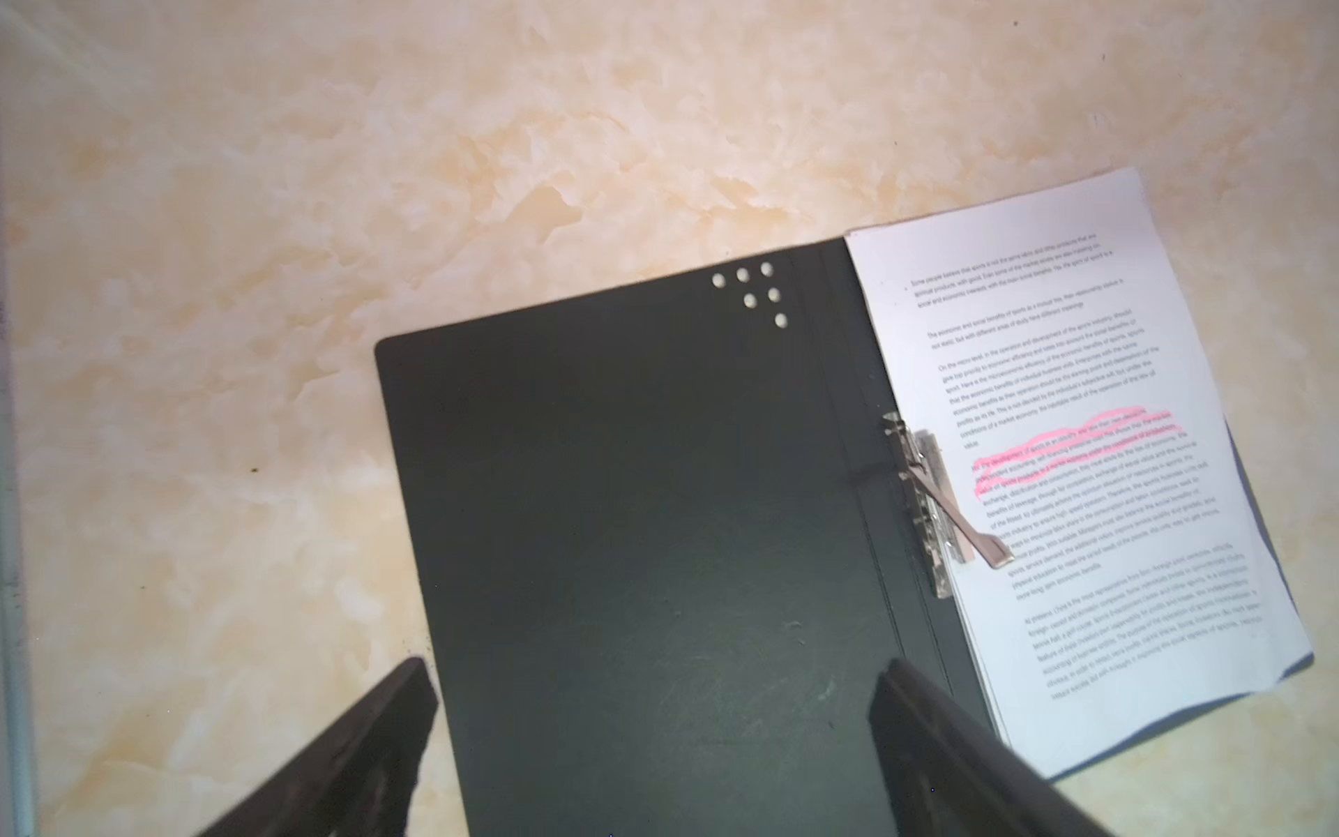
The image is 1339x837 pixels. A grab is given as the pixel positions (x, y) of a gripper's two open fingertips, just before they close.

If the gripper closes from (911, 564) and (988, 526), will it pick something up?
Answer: Yes

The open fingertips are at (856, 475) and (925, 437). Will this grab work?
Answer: No

